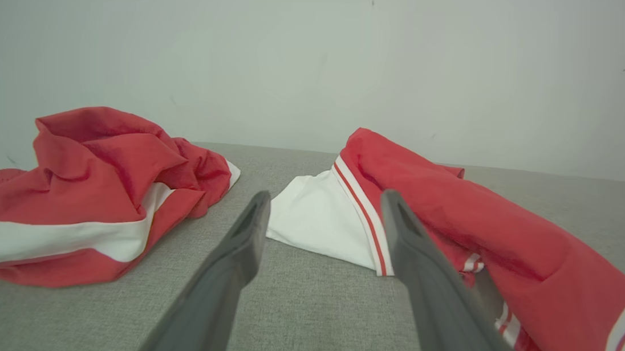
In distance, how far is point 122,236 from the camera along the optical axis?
214mm

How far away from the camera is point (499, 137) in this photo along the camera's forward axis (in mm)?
631

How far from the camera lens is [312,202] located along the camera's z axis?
28.9cm

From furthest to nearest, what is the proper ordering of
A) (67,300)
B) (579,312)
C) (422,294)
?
(67,300), (579,312), (422,294)

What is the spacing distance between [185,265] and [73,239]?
3.23 inches

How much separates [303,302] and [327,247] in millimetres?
56

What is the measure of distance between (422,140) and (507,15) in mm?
288

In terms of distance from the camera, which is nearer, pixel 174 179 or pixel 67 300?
pixel 67 300

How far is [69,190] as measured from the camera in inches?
8.13

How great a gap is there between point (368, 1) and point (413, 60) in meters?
0.143

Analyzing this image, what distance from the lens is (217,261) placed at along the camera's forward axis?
7.7 centimetres

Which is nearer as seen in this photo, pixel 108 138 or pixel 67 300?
pixel 67 300

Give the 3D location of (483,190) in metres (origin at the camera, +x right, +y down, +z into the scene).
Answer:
(0.168, 0.015, 0.264)

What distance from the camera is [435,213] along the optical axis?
0.251 metres

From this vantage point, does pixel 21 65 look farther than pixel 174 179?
Yes

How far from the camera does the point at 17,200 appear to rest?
20.1cm

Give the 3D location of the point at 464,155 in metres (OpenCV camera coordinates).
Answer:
(0.366, -0.049, 0.653)

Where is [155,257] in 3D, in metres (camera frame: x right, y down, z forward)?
(-0.138, 0.073, 0.241)

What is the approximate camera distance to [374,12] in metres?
0.540

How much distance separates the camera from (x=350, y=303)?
0.212 m

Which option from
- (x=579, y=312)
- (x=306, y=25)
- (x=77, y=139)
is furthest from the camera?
(x=306, y=25)

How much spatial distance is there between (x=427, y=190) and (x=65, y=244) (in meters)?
0.305

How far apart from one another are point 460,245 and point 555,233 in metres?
0.071
